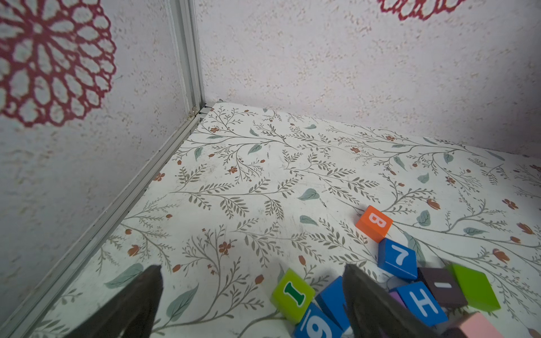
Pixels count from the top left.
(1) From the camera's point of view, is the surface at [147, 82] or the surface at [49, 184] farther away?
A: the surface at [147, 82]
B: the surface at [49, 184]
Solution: A: the surface at [147, 82]
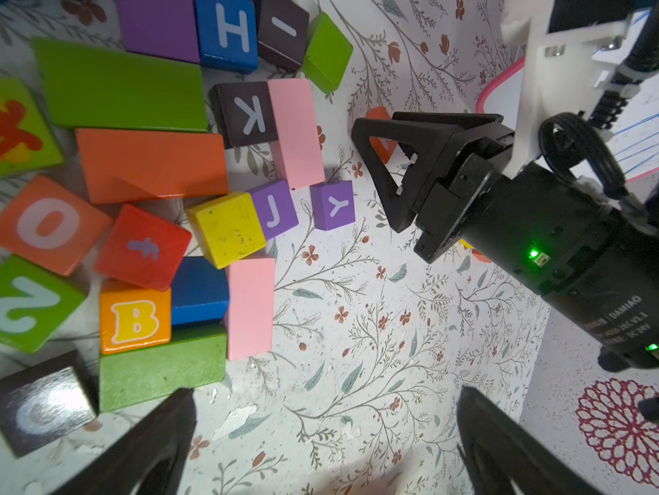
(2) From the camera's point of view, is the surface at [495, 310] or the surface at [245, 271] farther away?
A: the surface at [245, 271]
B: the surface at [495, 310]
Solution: B: the surface at [495, 310]
